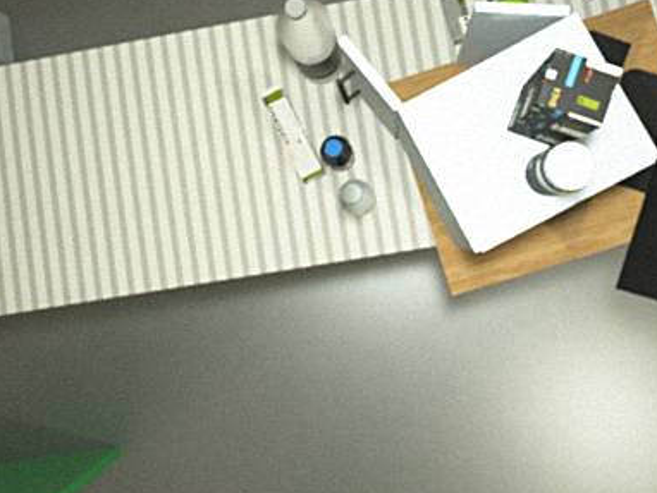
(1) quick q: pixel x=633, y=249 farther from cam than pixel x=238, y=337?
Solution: No
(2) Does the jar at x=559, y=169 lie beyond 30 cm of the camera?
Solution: Yes
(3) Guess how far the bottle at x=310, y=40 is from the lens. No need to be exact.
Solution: 94 cm
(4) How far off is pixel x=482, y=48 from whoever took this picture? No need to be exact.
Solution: 103 cm
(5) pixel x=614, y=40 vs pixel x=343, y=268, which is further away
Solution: Pixel x=343, y=268
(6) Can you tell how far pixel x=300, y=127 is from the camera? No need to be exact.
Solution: 116 cm
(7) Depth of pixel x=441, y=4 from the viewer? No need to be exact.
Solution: 116 cm
